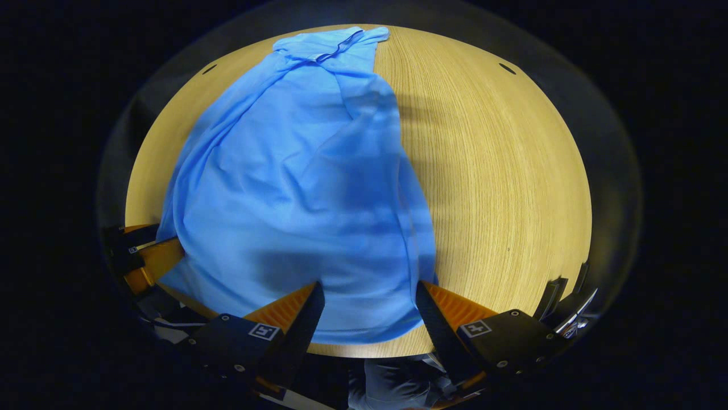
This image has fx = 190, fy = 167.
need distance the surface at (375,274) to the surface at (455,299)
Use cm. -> Best guess: 6.5 cm.
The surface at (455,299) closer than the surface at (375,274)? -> Yes
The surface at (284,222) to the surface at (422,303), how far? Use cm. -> 13.0 cm or so.
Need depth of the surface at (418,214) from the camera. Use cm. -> The camera is 13.4 cm from the surface at (418,214).
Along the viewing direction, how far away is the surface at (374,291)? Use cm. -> Approximately 13.2 cm.
